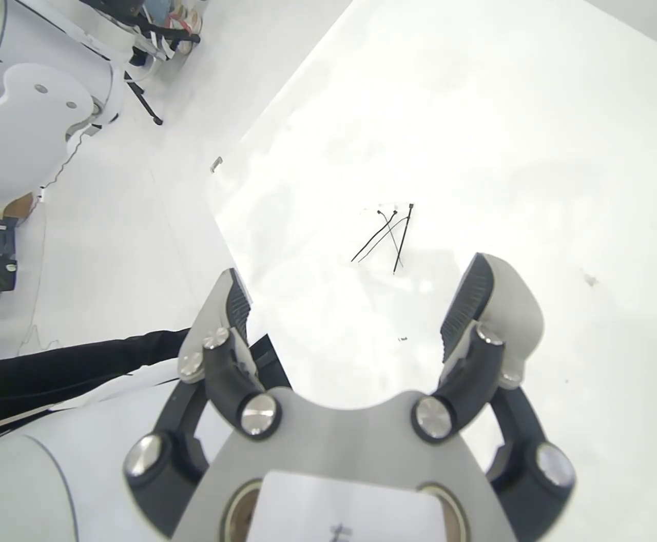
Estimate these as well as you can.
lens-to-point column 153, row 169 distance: 182.4 cm
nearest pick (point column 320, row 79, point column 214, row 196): Point column 320, row 79
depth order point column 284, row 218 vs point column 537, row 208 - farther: Point column 284, row 218
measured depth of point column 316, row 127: 38.7 cm
